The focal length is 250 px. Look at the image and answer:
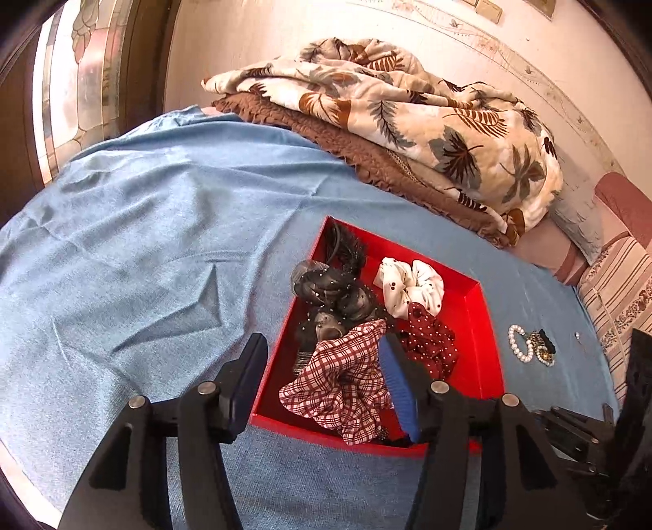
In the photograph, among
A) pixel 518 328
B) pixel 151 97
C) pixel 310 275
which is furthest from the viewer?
pixel 151 97

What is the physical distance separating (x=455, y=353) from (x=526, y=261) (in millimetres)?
571

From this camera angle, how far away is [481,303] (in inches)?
11.25

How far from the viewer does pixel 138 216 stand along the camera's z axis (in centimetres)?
24.4

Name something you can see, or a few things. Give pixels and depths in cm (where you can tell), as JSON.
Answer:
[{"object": "pearl bracelet", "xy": [518, 343]}, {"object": "red tray", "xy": [477, 359], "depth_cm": 25.2}, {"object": "folded leaf-print quilt", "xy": [408, 114], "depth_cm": 42.5}, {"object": "stained-glass door", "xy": [82, 82]}, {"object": "checked scrunchie", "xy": [342, 379], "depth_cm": 14.8}, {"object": "striped pillow", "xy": [620, 281]}]

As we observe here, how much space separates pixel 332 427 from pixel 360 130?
1.620 feet

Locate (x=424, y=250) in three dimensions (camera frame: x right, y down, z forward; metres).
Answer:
(0.161, -0.037, 0.381)

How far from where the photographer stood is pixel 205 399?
0.065 metres

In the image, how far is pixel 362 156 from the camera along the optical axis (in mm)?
494

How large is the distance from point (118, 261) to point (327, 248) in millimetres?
226

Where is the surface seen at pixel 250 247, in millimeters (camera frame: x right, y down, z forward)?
(-82, -29, 270)

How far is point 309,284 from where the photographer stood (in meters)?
0.169

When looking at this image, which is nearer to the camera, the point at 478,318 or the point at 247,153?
the point at 478,318

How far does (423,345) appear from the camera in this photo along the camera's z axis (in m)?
0.211

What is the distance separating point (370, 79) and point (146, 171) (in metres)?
0.483

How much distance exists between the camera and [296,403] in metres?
0.133

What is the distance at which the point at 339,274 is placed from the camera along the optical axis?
6.59 inches

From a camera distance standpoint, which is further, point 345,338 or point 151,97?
point 151,97
